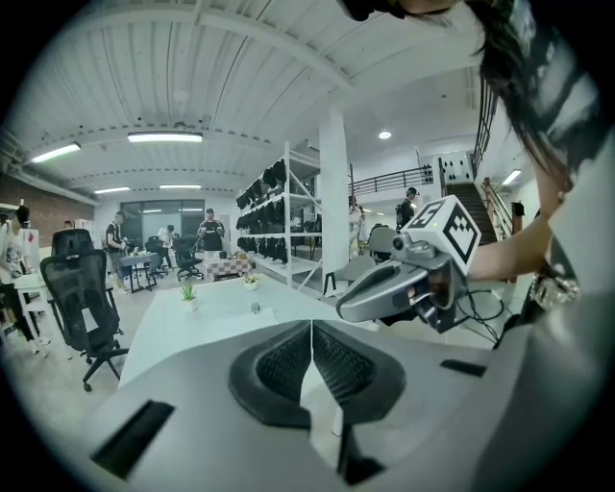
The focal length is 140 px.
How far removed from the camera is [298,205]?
6.624ft

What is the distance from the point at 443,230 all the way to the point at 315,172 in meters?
2.039

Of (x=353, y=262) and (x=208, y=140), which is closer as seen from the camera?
(x=353, y=262)

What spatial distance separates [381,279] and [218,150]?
3902 mm

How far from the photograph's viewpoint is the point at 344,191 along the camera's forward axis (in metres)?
1.624

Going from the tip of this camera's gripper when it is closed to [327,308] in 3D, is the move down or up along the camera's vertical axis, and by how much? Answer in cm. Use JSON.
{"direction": "down", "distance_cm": 17.1}

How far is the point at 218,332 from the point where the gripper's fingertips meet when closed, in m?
0.405

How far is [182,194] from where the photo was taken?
4.264 metres

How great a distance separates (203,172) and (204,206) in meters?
1.659

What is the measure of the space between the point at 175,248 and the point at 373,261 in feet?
13.685

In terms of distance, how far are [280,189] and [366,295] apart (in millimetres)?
1885

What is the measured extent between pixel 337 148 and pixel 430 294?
1.891 m

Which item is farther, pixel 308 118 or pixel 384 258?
pixel 308 118

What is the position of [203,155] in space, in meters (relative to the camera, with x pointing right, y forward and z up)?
(-2.476, 2.627, 2.175)

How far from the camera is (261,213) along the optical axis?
1.872 meters

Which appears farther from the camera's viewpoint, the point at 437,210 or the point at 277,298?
the point at 277,298

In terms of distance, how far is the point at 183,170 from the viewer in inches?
118.70

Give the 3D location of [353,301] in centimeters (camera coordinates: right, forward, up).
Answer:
(5.2, 15.8, -6.3)

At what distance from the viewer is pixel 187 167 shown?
2.964m

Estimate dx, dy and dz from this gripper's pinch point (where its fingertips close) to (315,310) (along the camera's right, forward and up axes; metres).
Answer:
(0.018, 0.380, -0.173)

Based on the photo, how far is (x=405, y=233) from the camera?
0.582 feet

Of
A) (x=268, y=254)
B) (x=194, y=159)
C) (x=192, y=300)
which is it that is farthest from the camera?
(x=194, y=159)

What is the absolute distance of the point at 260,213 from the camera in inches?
73.93

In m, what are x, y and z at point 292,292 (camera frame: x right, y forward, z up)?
(-0.074, 0.656, -0.212)

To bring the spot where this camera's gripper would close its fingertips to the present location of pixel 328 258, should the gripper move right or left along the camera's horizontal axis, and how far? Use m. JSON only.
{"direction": "right", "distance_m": 0.224}

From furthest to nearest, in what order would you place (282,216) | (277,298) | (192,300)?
(282,216)
(277,298)
(192,300)

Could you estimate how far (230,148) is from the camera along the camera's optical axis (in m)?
2.616
